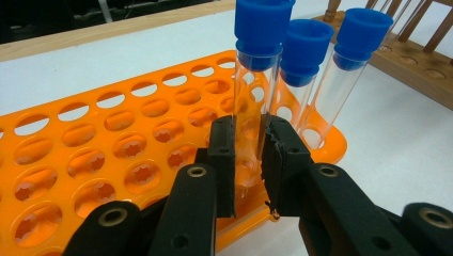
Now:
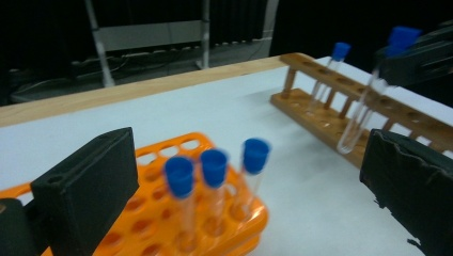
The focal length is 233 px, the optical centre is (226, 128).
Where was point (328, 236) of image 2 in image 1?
[406, 172]
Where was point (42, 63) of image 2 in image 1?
[41, 17]
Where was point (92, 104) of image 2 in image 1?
[98, 39]
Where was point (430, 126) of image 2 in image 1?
out of view
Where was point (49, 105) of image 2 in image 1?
[50, 41]
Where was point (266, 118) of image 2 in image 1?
hidden
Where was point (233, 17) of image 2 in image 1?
out of view
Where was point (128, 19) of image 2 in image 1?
out of view
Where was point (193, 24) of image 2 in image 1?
out of view
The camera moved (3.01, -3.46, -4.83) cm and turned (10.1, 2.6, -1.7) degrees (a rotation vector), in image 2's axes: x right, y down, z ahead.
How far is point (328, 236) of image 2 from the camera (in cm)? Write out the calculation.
Match in image 1: (406, 172)
Lens distortion: small
Corrected for the turn = (406, 172) rotated by (-10.1, -2.6, 1.7) degrees = (396, 220)
Shift in x = 396 - 328 = 68 px
Pixels from centre = 396 - 226 = 170 px
Depth = (focal length * move right - pixels from centre * move ahead) / shift = (233 * 3.01 - 170 * (-4.83)) / 68 = (701.33 - (-821.1)) / 68 = 1522.43 / 68 = 22.4 cm
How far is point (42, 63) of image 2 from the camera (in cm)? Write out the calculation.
Match in image 1: (41, 17)
Lens distortion: small
Corrected for the turn = (41, 17) rotated by (-10.1, -2.6, 1.7) degrees = (39, 56)
Shift in y = 56 - 63 = -7 px, too small to triangulate
Depth: about 145.7 cm
